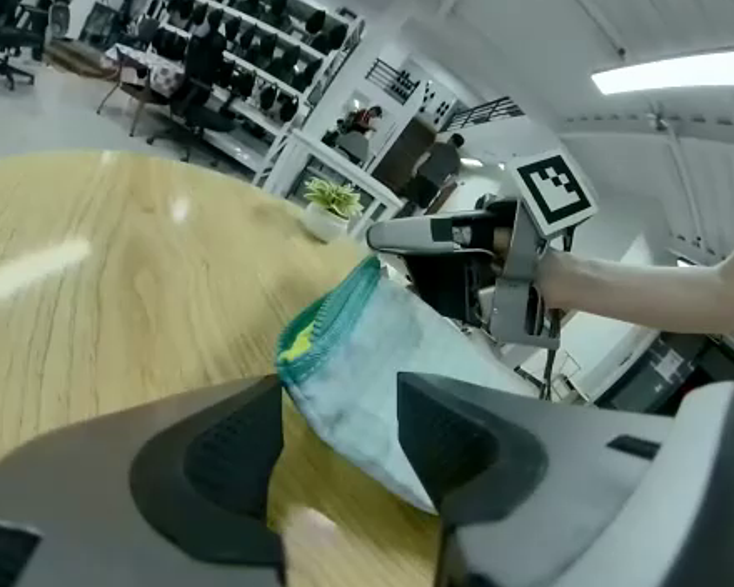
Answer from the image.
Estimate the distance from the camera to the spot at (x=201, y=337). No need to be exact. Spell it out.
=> twelve centimetres
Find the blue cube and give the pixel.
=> no blue cube in view
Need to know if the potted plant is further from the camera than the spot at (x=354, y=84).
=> no
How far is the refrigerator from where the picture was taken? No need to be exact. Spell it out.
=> refrigerator not visible
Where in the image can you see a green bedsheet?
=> not found
